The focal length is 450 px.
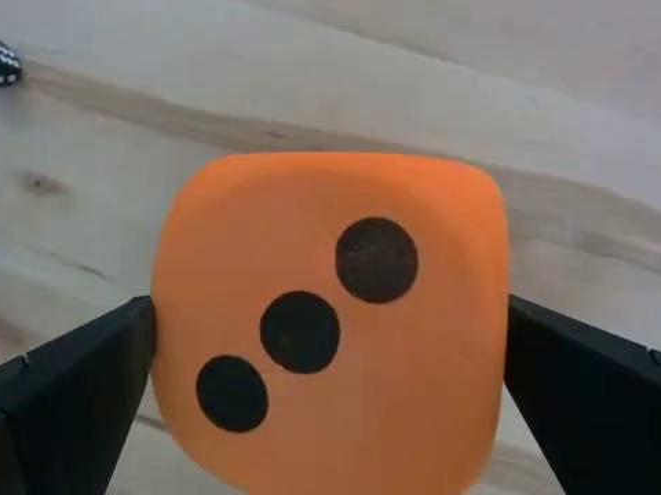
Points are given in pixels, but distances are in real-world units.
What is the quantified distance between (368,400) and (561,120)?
0.439ft

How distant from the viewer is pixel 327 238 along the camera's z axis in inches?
3.72

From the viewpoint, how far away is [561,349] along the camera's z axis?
0.086 meters

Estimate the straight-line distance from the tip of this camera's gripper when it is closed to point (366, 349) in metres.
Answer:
0.017

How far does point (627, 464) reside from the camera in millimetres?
74

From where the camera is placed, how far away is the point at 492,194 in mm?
99

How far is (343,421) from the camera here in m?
0.097

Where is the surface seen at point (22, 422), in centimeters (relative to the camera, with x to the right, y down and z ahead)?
(-4.2, 2.4, 5.8)

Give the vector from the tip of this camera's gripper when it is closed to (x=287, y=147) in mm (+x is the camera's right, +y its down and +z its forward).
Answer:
(-18, -56, 64)

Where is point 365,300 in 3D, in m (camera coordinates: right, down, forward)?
(0.007, 0.011, 0.094)

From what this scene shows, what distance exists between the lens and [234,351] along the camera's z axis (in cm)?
9.8

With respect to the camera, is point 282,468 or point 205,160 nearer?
point 282,468

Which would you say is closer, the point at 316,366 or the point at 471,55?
the point at 316,366

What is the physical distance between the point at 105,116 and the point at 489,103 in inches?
5.87

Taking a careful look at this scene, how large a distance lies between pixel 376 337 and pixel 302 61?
0.119 m

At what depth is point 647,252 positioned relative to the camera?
0.579 ft

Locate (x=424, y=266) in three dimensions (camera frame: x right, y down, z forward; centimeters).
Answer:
(1.9, 0.4, 9.2)

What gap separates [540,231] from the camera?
0.176 metres

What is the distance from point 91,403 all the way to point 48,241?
132 millimetres

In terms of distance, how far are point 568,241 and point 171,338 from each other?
0.487 feet

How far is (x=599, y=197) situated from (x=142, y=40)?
0.184 metres

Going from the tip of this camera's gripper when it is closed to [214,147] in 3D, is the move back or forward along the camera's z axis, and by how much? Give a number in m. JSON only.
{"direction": "forward", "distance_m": 0.064}

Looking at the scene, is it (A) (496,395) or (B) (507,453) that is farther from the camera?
(B) (507,453)

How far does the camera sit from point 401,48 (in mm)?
170

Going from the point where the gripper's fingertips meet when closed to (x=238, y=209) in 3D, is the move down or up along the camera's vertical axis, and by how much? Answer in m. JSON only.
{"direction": "up", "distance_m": 0.026}
